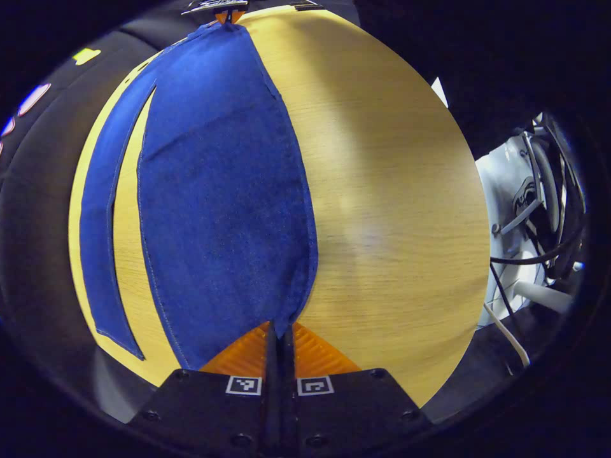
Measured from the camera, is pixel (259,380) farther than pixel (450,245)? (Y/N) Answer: N.
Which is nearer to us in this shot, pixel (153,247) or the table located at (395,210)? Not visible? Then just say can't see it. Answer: table located at (395,210)
